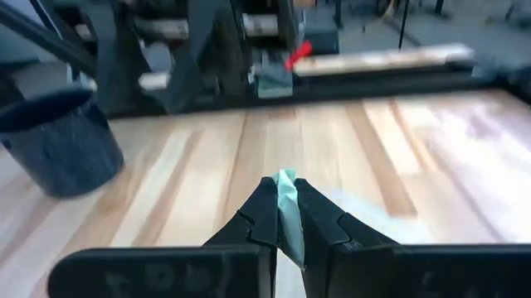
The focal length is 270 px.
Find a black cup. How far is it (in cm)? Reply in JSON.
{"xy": [58, 140], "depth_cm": 25.0}
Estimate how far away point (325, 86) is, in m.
0.39
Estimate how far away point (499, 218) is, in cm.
20.9
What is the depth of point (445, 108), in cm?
34.0
